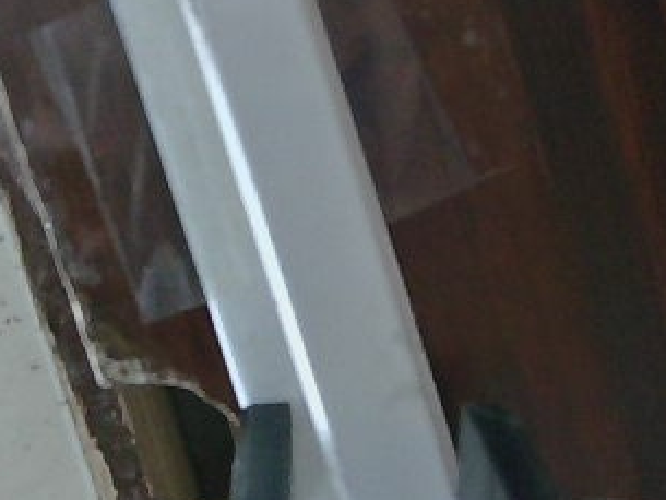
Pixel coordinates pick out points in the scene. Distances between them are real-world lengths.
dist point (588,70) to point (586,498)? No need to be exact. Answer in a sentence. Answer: They're about 101 mm apart.
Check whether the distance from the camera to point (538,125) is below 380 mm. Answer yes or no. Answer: Yes
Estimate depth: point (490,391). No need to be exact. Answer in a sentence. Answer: Its depth is about 241 mm.
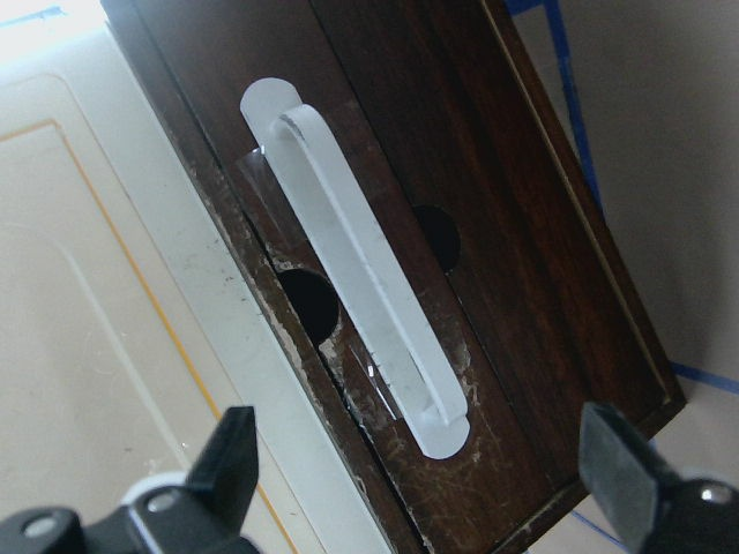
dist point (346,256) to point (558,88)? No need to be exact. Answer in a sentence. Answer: They're about 166 mm apart.
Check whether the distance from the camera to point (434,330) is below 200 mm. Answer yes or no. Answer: No
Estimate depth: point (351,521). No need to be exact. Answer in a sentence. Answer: Its depth is about 265 mm.
